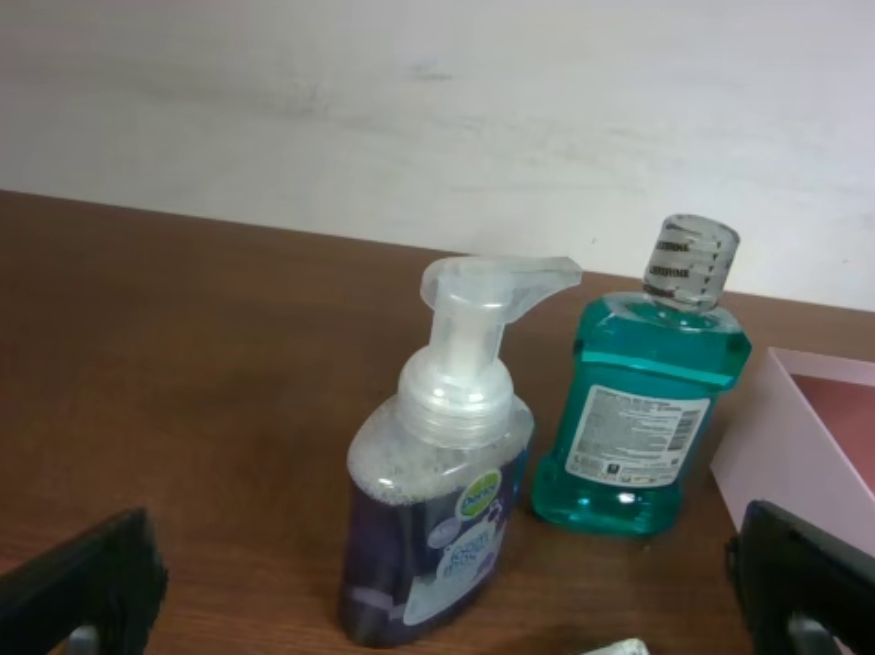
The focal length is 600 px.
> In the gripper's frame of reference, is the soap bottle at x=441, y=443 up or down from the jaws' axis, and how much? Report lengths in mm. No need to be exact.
In the tool frame, the vertical correction needed to align with the soap bottle at x=441, y=443 is 54 mm down.
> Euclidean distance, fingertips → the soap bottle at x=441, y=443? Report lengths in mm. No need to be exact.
roughly 109 mm
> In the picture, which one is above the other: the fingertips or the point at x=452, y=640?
The fingertips appear above the point at x=452, y=640 in the picture.
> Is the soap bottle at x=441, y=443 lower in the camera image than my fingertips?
No.
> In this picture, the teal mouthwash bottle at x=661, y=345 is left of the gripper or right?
Should be right.
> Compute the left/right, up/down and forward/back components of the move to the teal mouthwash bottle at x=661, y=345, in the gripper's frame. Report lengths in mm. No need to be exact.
Move the gripper 90 mm right, 48 mm down and 156 mm forward.
